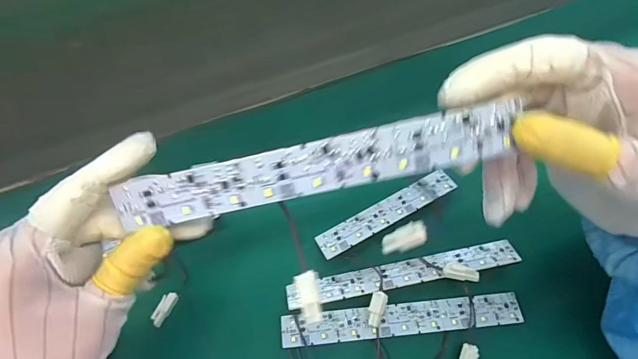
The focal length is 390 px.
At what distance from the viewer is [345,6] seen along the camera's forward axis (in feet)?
1.820

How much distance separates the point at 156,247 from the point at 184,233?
0.019 meters

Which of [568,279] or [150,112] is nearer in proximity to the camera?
[568,279]

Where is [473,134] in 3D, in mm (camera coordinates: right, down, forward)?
(69, -20, 176)

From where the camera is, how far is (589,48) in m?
0.161

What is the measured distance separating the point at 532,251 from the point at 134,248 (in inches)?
11.62

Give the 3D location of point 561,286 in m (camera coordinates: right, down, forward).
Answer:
(0.193, 0.085, 0.311)

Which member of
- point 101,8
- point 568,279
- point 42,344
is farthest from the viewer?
point 101,8

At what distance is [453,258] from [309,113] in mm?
189

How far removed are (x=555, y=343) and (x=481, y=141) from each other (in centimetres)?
22.3

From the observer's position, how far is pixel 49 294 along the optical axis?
171 millimetres

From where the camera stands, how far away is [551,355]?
0.304 meters

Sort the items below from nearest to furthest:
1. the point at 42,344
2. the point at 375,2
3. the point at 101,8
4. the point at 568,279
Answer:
the point at 42,344 → the point at 568,279 → the point at 101,8 → the point at 375,2

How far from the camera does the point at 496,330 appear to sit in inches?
12.46

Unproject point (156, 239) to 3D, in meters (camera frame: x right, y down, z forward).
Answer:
(-0.078, 0.029, 0.188)

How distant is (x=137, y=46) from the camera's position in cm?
49.6

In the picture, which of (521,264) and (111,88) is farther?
(111,88)

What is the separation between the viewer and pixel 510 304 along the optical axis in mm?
319

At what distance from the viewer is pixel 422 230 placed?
0.213m

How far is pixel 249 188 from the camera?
18.5cm

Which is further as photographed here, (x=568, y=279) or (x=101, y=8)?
(x=101, y=8)

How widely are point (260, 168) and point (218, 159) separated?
0.189 metres

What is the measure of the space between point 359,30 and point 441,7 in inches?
4.49
